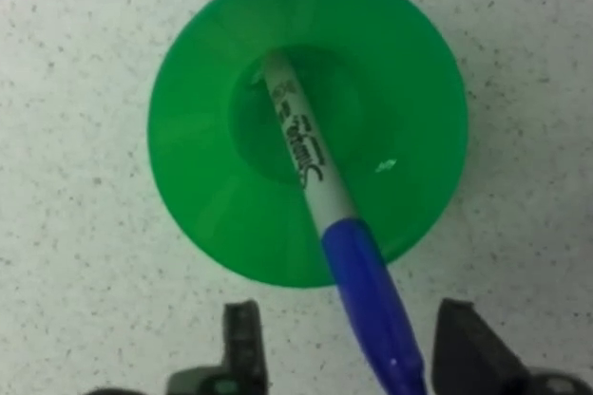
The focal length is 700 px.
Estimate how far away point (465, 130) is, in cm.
16.9
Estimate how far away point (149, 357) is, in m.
0.28
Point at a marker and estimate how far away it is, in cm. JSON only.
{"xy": [376, 312], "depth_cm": 15.0}
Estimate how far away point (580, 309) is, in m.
0.25
